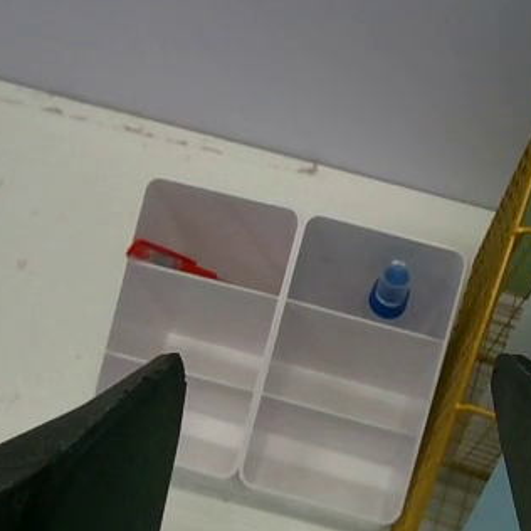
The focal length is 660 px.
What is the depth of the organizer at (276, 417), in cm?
38.6
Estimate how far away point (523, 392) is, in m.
0.125
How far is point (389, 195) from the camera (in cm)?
54.9
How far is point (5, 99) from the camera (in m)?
0.576
